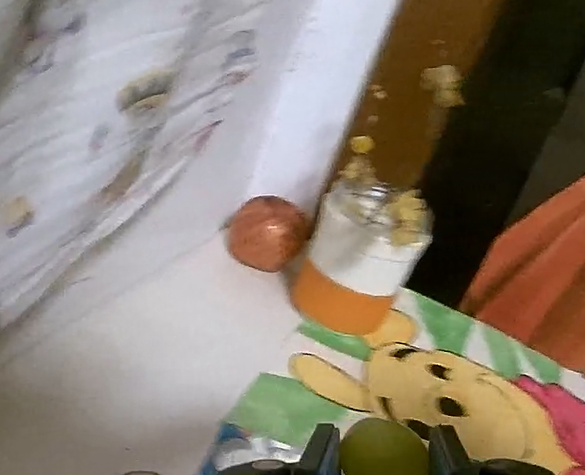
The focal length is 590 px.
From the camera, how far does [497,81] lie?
65.0cm

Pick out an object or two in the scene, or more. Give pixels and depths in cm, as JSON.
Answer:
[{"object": "grape-like fruit", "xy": [383, 460], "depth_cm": 13.9}]

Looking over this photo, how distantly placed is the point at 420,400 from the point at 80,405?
0.786 feet

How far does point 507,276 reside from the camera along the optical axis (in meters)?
0.709

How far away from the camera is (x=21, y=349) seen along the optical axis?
12.38 inches

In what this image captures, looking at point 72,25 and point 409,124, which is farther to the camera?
point 409,124

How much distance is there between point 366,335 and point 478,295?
0.326m

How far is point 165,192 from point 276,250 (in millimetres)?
111

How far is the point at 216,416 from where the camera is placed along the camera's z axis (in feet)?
1.090

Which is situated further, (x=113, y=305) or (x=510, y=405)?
(x=510, y=405)

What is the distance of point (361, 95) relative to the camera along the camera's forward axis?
498mm

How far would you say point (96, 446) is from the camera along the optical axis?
28.1 cm

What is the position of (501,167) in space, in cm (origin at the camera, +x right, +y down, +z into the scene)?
(25.1, -8.8, 67.6)

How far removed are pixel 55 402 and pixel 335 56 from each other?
0.363 meters

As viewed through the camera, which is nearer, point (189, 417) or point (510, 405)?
point (189, 417)

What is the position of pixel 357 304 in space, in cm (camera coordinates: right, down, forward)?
(4.8, 5.0, 43.5)

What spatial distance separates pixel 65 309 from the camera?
1.146 ft

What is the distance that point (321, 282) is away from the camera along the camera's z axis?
439 mm
